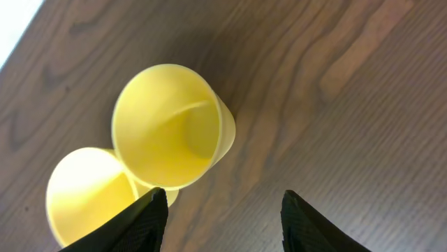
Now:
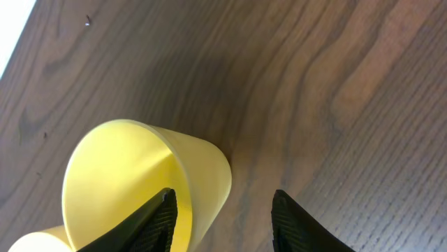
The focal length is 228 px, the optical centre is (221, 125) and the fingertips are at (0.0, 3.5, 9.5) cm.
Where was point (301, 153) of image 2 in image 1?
[292, 117]
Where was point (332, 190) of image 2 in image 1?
[313, 146]
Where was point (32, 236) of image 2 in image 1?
[85, 151]
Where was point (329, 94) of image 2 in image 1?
[319, 74]
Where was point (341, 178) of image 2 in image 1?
[321, 138]
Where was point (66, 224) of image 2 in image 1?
[116, 147]
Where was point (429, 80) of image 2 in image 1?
[393, 69]
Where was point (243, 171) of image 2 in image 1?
[245, 127]
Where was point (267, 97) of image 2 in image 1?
[271, 72]
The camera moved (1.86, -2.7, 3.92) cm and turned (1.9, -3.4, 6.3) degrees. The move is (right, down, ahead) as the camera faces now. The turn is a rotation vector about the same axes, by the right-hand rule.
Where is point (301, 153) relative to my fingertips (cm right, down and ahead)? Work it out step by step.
Same point in image 1: (292, 117)
Lens distortion: small
Corrected for the turn = (292, 117) rotated by (-1.9, 3.4, -6.3) degrees = (306, 116)
Shift in y = 116 - 153 = -37 px
Pixels from centre = 116 - 125 = -9 px
Depth = (focal length * move down - pixels from centre * move ahead) / shift = (228 * (-2.7) - (-9) * 3.92) / (-37) = (-615.6 - (-35.28)) / (-37) = -580.32 / (-37) = 15.7 cm
Right of the camera = (x - centre x) * depth / focal length = (301 - 221) * 15.7 / 228 = 5.5 cm
Down from the camera = (y - centre y) * depth / focal length = (153 - 125) * 15.7 / 228 = 1.9 cm
Offset = (right, down, depth) - fingertips = (5.5, 1.9, 15.7) - (0.0, 3.5, 9.5) = (5.5, -1.6, 6.2) cm
Between the fingers? no
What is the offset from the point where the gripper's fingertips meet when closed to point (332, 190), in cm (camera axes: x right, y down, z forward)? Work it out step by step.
Same point in image 1: (313, 146)
Lens distortion: small
Corrected for the turn = (313, 146) rotated by (-1.9, 3.4, -6.3) degrees = (332, 143)
Shift in y = 143 - 190 = -47 px
Pixels from centre = 143 - 125 = 18 px
Depth = (focal length * move down - pixels from centre * move ahead) / shift = (228 * (-2.7) - 18 * 3.92) / (-47) = (-615.6 - 70.56) / (-47) = -686.16 / (-47) = 14.6 cm
Right of the camera = (x - centre x) * depth / focal length = (332 - 221) * 14.6 / 228 = 7.1 cm
Down from the camera = (y - centre y) * depth / focal length = (190 - 125) * 14.6 / 228 = 4.2 cm
Offset = (right, down, depth) - fingertips = (7.1, 4.2, 14.6) - (0.0, 3.5, 9.5) = (7.1, 0.7, 5.1) cm
Between the fingers? no
